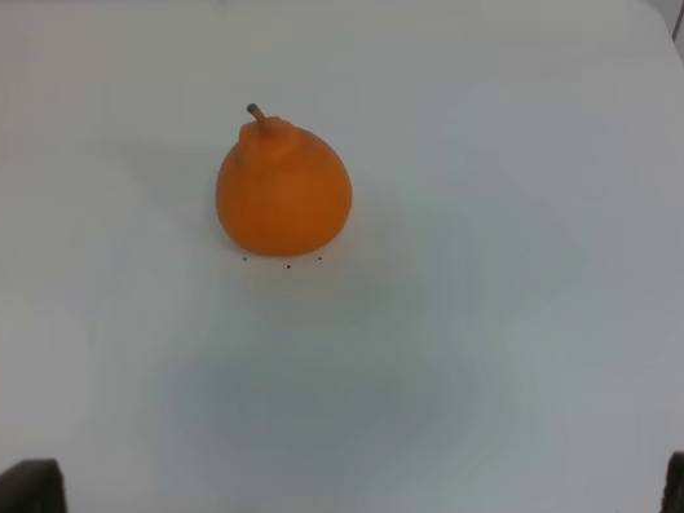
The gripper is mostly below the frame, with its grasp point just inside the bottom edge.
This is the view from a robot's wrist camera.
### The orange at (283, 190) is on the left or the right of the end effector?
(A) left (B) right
A

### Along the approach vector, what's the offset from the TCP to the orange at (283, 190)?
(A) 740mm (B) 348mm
B

